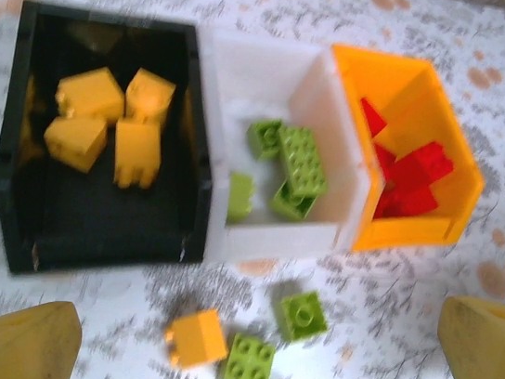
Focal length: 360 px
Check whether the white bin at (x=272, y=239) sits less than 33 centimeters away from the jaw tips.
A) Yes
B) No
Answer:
A) Yes
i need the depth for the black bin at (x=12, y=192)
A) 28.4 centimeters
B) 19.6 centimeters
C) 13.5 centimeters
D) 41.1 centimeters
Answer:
B) 19.6 centimeters
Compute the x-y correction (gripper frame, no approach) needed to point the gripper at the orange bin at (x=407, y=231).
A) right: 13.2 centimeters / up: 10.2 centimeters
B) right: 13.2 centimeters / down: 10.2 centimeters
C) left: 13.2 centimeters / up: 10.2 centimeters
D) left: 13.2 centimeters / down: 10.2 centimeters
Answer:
B) right: 13.2 centimeters / down: 10.2 centimeters
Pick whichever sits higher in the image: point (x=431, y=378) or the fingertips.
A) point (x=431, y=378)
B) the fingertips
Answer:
B) the fingertips
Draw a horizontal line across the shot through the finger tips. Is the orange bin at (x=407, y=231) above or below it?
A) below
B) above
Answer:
B) above
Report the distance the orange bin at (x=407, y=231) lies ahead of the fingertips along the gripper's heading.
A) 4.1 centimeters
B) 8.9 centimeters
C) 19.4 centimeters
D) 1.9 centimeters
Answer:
C) 19.4 centimeters
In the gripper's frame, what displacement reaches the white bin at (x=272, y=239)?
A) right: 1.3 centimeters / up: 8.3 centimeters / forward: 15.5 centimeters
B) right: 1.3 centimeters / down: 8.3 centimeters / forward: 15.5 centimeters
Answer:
B) right: 1.3 centimeters / down: 8.3 centimeters / forward: 15.5 centimeters
